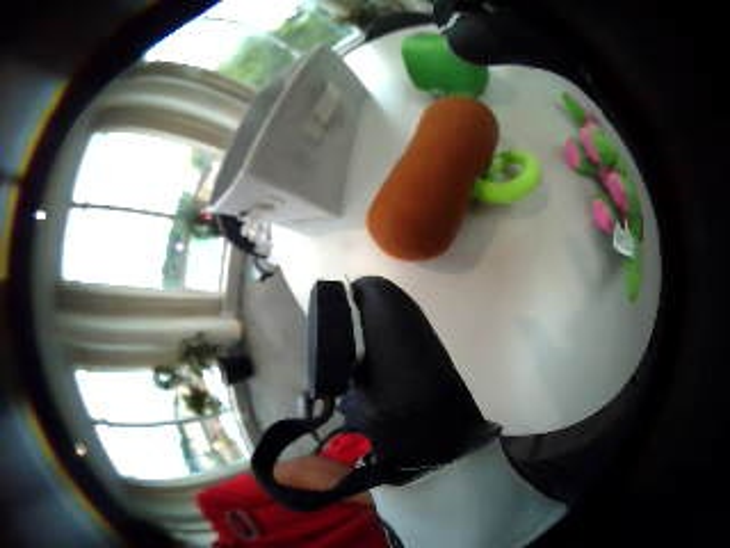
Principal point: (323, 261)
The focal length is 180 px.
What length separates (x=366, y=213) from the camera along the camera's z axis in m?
0.230

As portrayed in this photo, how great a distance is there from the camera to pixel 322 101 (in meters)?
0.207
